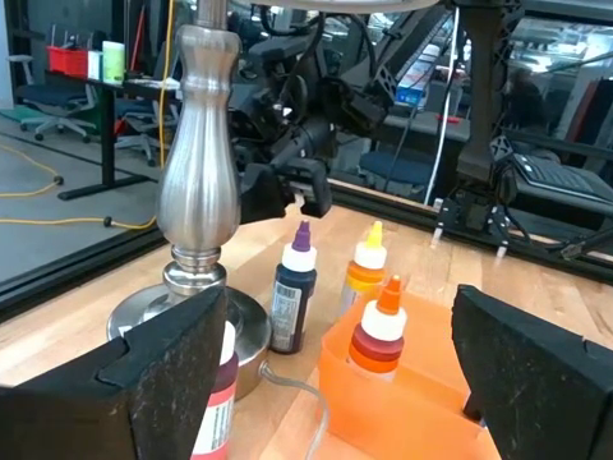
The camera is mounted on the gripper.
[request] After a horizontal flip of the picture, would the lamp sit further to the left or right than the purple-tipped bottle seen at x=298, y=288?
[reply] right
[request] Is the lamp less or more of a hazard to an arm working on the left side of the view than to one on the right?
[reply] more
